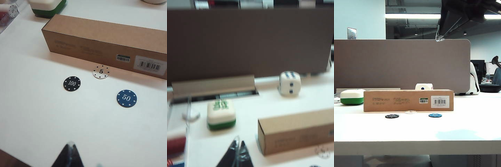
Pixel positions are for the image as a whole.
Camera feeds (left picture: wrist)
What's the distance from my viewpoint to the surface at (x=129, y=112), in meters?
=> The depth is 0.297 meters.
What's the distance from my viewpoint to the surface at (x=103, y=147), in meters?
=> The depth is 0.267 meters.
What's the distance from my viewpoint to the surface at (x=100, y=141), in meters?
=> The depth is 0.274 meters.
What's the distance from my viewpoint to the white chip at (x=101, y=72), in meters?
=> The depth is 0.355 meters.
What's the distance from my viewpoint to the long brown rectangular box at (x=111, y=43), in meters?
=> The depth is 0.312 meters.
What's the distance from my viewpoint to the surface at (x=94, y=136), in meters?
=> The depth is 0.280 meters.
